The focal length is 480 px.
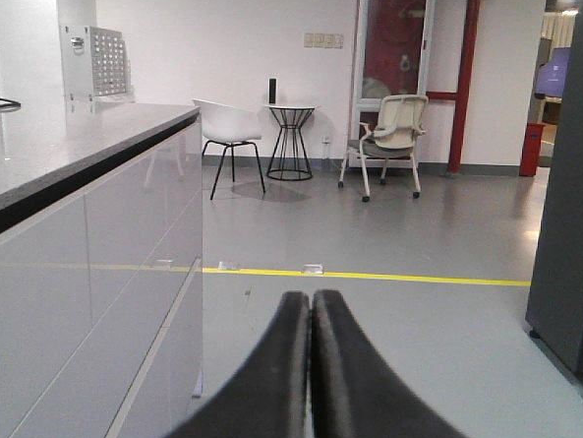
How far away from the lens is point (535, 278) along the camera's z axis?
2.074 meters

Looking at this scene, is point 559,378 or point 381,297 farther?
point 381,297

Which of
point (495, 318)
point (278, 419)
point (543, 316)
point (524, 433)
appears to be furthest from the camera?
point (495, 318)

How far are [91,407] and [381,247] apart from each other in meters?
2.534

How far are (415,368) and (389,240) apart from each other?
1423 mm

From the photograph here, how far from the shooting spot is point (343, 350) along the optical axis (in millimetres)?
90

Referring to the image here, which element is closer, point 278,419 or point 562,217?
point 278,419

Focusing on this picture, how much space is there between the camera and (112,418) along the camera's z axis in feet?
2.561

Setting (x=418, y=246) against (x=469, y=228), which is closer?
(x=418, y=246)

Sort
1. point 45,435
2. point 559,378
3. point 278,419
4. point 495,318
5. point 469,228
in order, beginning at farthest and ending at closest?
1. point 469,228
2. point 495,318
3. point 559,378
4. point 45,435
5. point 278,419

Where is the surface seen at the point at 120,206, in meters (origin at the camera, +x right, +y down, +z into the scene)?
(-0.267, -0.020, 0.759)

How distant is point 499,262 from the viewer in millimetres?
2908

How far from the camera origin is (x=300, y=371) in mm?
84

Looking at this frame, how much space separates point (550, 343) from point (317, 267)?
1.182 m

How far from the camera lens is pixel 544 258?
200.7cm

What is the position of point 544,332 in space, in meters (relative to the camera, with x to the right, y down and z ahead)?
(1.011, 0.451, 2.008)

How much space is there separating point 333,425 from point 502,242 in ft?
11.332

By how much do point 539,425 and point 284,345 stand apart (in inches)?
70.94

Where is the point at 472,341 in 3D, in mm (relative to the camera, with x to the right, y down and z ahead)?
(746, 501, 2063)

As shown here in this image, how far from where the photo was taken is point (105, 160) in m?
0.685

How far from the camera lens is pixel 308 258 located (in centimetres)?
284.9

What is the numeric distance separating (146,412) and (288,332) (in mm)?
992

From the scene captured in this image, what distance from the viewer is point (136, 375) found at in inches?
35.25
